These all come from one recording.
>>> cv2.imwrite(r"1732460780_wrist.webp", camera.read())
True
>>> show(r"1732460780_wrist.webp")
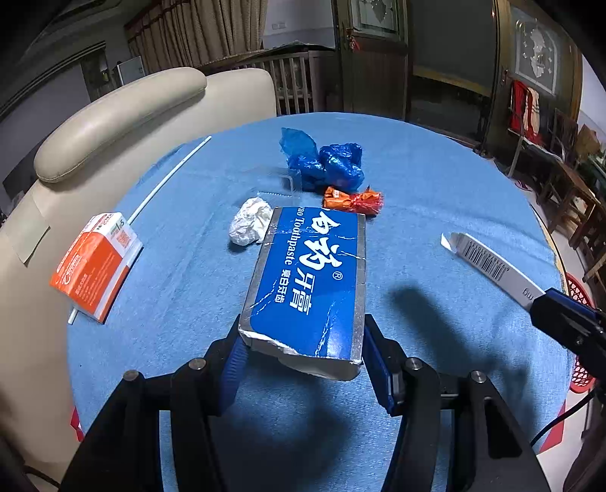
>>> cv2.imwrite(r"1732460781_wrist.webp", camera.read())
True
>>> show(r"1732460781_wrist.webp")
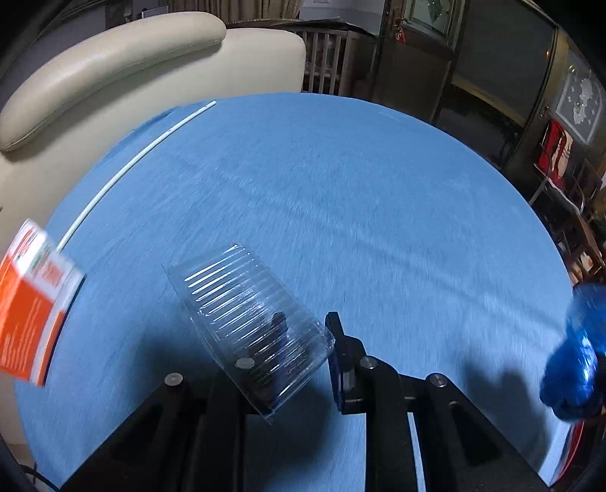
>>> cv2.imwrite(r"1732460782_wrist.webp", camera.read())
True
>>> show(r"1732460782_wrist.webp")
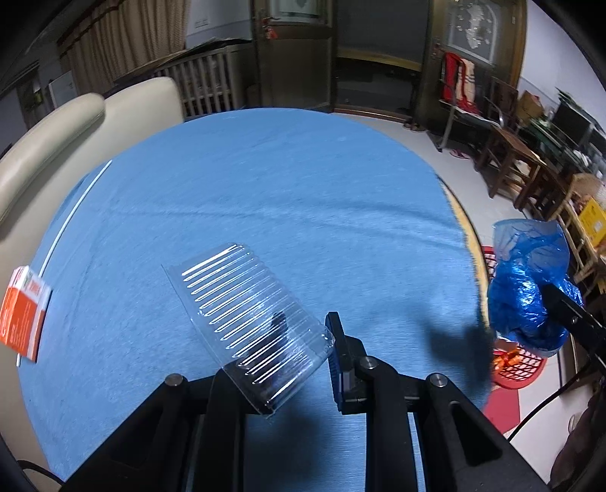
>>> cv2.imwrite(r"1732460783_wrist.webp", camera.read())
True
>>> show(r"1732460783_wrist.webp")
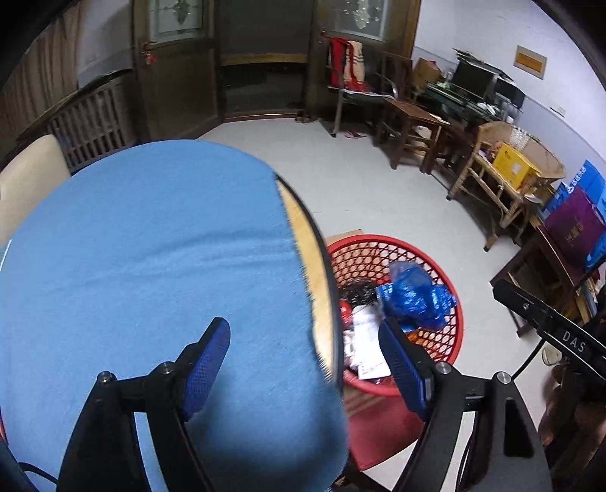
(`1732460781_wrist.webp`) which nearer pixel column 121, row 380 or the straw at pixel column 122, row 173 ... pixel column 121, row 380
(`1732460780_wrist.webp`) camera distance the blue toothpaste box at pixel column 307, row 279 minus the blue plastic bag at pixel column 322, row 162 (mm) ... -175
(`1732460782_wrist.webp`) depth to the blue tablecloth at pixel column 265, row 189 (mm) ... 305
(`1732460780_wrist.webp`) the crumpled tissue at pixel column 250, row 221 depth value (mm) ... 235
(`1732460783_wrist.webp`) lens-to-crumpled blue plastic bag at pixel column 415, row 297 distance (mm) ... 293
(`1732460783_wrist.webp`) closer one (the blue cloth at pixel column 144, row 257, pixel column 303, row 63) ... blue cloth at pixel column 144, row 257
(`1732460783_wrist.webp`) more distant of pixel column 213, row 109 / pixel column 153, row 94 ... pixel column 213, row 109
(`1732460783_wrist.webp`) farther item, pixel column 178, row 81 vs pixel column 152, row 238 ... pixel column 178, row 81
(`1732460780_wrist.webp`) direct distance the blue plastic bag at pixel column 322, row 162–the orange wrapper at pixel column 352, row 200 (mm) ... 70
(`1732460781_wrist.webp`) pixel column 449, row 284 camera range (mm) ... 177
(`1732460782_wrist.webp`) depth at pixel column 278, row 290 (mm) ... 102
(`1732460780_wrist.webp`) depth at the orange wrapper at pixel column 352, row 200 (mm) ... 260
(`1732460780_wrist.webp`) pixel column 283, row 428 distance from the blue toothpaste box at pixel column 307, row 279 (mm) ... 122
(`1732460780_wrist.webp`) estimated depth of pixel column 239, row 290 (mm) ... 225
